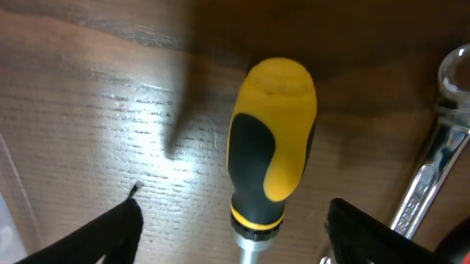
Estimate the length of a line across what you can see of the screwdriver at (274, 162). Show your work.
Physical size ≈ 2.7 cm
Edge pixels: (227, 154), (304, 168)
Size in the image = sqrt((304 - 227)^2 + (168 - 154)^2) = 78 px
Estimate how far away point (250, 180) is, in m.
0.084
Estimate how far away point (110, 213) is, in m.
0.077
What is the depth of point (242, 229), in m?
0.104
